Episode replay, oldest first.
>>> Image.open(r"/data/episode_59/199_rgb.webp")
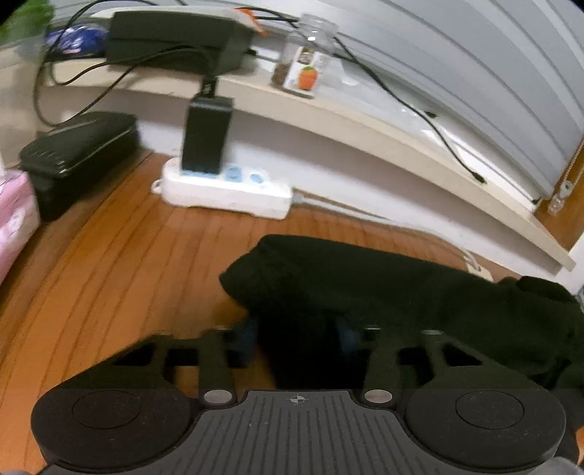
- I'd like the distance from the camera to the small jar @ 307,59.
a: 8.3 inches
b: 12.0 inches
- a
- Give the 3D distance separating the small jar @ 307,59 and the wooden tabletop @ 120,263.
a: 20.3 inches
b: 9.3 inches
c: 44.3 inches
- b
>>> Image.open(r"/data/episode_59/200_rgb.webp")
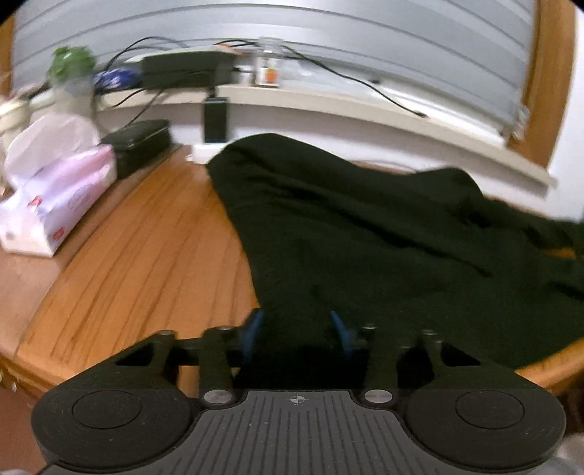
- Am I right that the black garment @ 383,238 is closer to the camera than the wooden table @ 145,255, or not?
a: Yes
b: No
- b
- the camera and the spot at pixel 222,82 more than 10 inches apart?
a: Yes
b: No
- a
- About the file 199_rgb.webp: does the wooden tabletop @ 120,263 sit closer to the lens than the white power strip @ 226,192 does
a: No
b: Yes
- b
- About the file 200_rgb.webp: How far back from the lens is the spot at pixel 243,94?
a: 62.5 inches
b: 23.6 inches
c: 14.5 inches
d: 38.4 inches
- c
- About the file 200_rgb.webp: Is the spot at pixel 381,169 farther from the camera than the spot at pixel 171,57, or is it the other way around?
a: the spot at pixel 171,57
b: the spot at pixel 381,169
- b
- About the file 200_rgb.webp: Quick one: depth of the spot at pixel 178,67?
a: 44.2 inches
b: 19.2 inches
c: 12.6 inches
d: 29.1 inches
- c
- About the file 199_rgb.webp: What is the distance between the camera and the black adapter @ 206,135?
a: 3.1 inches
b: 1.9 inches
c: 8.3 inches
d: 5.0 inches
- c
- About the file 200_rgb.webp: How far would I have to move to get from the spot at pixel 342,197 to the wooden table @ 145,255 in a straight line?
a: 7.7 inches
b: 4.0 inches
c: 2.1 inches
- a
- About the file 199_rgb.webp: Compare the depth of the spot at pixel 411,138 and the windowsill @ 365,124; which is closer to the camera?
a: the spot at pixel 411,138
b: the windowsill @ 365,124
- b
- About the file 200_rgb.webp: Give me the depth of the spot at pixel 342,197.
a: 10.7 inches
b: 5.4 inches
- a
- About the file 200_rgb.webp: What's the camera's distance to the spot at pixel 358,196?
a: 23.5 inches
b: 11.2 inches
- b
